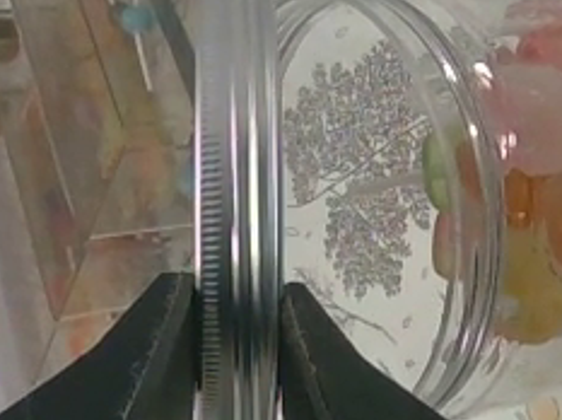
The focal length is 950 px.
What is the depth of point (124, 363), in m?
0.11
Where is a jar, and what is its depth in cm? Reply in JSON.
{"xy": [534, 189], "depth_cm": 15.9}
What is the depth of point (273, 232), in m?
0.14
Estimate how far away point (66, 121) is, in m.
0.52
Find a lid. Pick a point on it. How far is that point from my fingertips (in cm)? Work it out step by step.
Where the fingertips would meet: pixel (230, 302), depth ≈ 14.9 cm
Lid: pixel (239, 172), depth ≈ 13.6 cm
Forward = object depth − fingertip depth = 13.6 − 14.9 = -1.3 cm
Right of the fingertips ≈ 0.1 cm
Down from the fingertips ≈ -2.0 cm
Distance = √(forward² + right² + down²) = √((-1.3)² + 0.1² + (-2.0)²) = 2.4 cm
